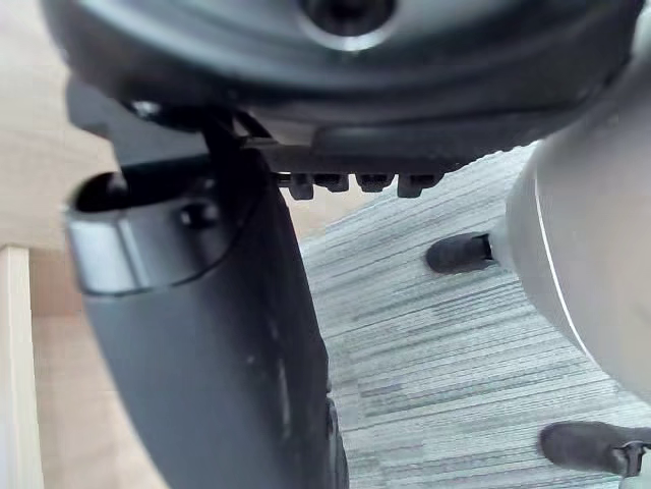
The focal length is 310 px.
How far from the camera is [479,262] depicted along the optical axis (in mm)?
556

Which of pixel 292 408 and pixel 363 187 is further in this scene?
pixel 363 187

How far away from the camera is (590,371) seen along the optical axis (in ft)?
1.590

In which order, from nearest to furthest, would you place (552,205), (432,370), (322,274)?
(552,205) < (432,370) < (322,274)

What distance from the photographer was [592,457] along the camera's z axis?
1.434 ft

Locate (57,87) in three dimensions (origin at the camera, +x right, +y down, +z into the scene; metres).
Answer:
(-0.186, -0.112, 0.205)

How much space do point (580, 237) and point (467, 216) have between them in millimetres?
482

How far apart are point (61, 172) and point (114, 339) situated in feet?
1.019

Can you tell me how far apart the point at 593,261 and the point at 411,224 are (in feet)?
1.666

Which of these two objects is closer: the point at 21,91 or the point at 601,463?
the point at 21,91

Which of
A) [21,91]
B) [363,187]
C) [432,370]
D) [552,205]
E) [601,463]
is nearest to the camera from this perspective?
[363,187]

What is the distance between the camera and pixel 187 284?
0.044 metres

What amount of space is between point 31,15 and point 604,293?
32.9 centimetres

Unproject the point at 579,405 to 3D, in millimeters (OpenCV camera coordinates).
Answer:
(393, 244, 484)

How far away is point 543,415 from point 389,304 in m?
0.308

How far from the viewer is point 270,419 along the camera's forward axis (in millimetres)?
61

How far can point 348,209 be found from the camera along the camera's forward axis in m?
0.661

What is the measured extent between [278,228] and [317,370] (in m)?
0.039

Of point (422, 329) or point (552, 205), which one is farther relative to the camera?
point (422, 329)

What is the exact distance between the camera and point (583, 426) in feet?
1.547

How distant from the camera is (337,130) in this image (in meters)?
0.057

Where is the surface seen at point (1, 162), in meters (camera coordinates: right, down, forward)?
(-0.257, -0.070, 0.234)

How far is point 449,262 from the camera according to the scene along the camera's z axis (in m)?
0.569
